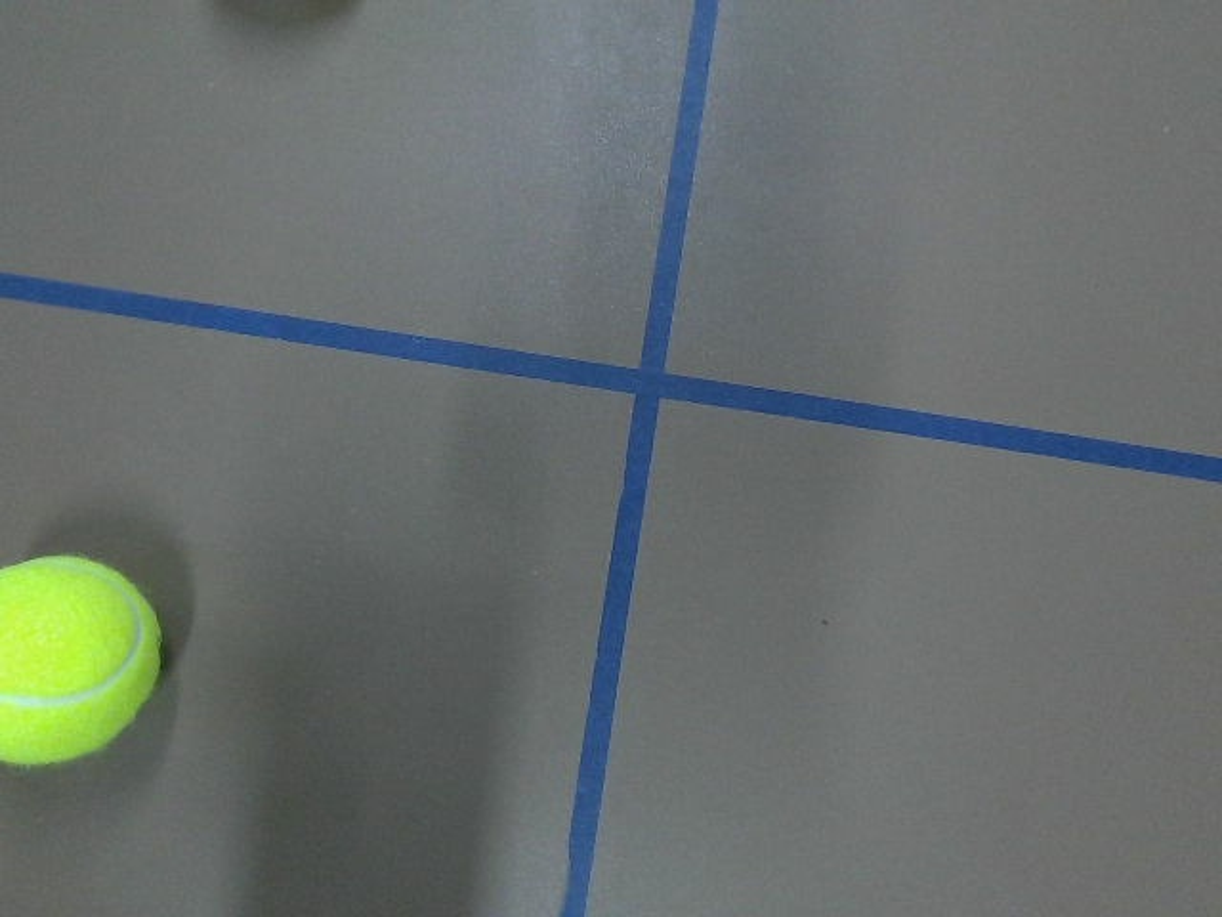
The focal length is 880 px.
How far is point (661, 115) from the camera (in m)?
0.370
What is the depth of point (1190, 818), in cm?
34.5
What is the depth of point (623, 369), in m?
0.357
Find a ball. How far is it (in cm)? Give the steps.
Location: (79, 629)
Endpoints: (80, 558), (80, 755)
Size in pixels = 755 - 558 = 197 px
Physical size ≈ 6.5 cm
Distance from the camera = focal length * physical size / size in pixels = 880 * 6.5 / 197 = 29.0 cm
